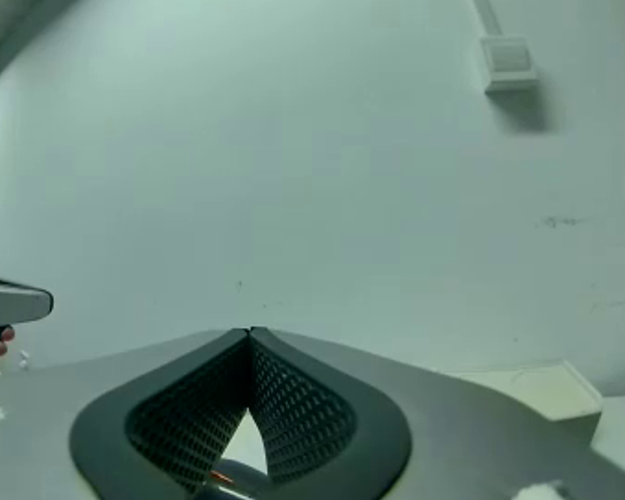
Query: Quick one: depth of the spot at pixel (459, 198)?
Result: 443 millimeters
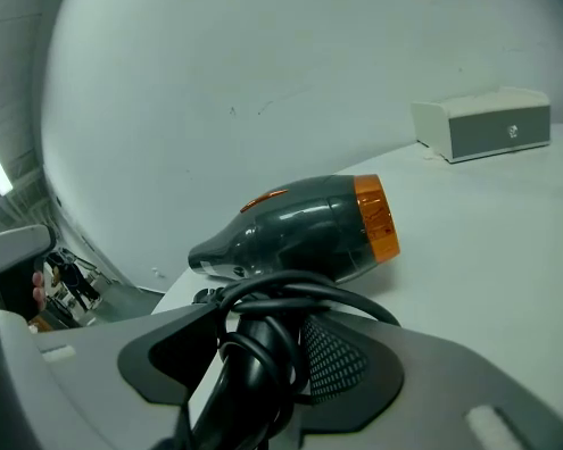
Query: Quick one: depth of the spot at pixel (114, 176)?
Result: 595 millimeters
